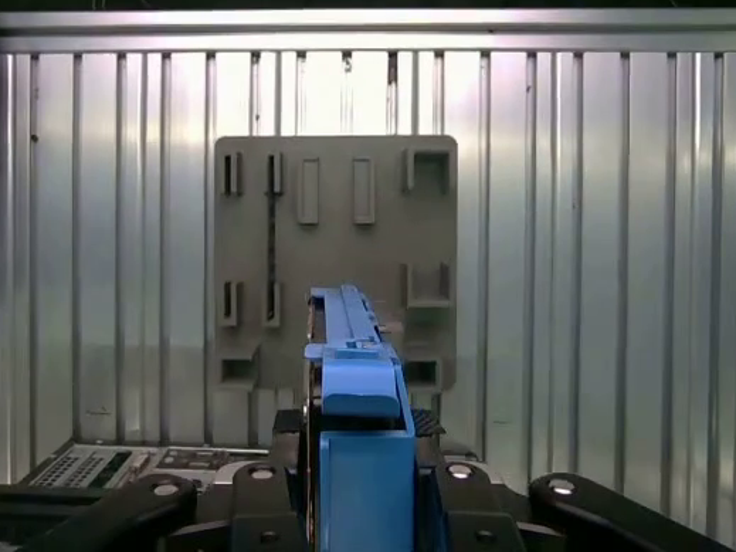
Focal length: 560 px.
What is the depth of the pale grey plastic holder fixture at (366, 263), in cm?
47.9
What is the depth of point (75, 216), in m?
0.500
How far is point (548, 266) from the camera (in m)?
0.483
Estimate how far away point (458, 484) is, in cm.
11.1
